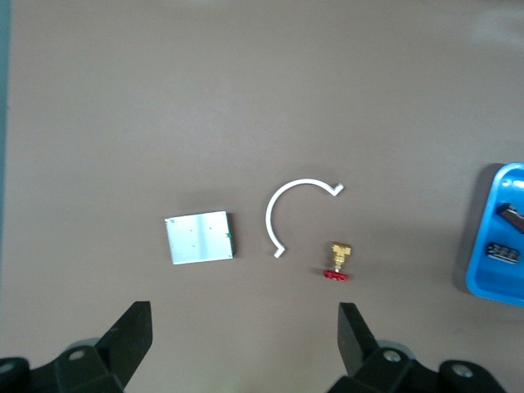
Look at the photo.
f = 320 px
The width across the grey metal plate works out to 13.3 cm.
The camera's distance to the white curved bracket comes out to 63.1 cm.
